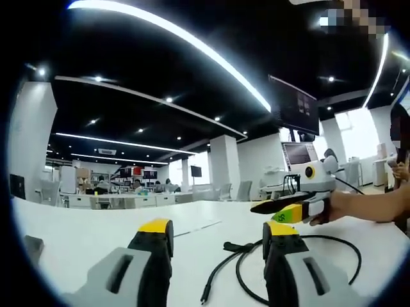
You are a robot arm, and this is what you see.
Q1. Does the point at 207,268 or the point at 187,238 sit farther from the camera?
A1. the point at 187,238

Q2. I want to know how far the point at 164,95 is from the camera.
A2. 8.9 feet

Q3. what depth is the point at 145,143 at
A3. 16.2 feet

Q4. i need the depth for the point at 229,140
A4. 16.6 feet

Q5. What's the camera depth reading for the point at 148,158?
A5. 18.8 feet

Q6. Please report the distance between the lens and the point at 150,143.
A6. 16.6 feet

Q7. Now find how far the point at 150,143 is from the point at 145,143.
A7. 0.7 feet

